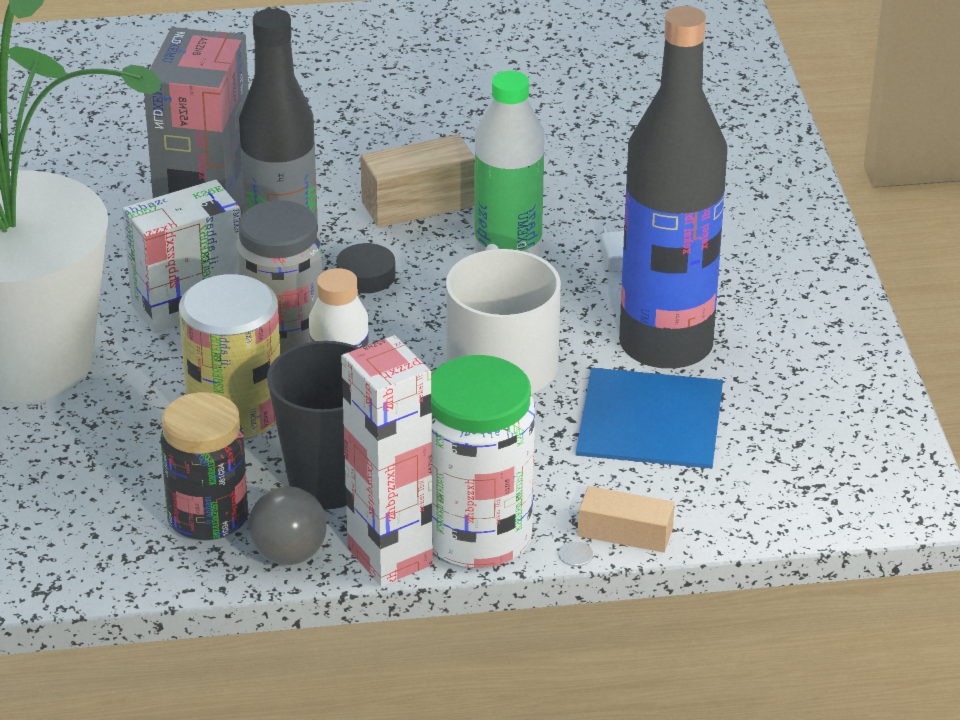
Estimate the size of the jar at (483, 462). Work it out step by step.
Real span ≈ 15.6 cm
Endpoints: (483, 355), (483, 567)
Apparent span = 567 - 355 = 212 px
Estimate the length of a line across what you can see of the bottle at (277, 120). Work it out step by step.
Real span ≈ 5.9 cm
Endpoints: (239, 122), (313, 119)
Apparent span = √((313 - 239)² + (122 - 119)²) = 74 px
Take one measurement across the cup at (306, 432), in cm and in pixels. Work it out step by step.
Real span ≈ 11.0 cm
Endpoints: (302, 488), (315, 341)
Apparent span = √((315 - 302)² + (488 - 341)²) = 148 px
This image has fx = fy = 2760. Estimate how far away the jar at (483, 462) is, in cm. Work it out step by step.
Distance from the camera = focal length · real span / apparent span = 2760 · 15.6 / 212 = 203.1 cm
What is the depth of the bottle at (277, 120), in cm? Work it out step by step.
Distance from the camera = focal length · real span / apparent span = 2760 · 5.9 / 74 = 220.1 cm
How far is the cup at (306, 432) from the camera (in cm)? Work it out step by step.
Distance from the camera = focal length · real span / apparent span = 2760 · 11.0 / 148 = 205.1 cm
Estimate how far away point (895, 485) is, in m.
2.082
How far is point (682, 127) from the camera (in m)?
2.068
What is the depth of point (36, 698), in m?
2.866
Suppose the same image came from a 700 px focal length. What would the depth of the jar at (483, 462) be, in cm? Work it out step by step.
Distance from the camera = focal length · real span / apparent span = 700 · 15.6 / 212 = 51.5 cm
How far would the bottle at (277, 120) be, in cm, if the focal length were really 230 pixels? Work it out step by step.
Distance from the camera = focal length · real span / apparent span = 230 · 5.9 / 74 = 18.3 cm
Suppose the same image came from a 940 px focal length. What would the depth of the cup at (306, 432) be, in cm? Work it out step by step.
Distance from the camera = focal length · real span / apparent span = 940 · 11.0 / 148 = 69.9 cm
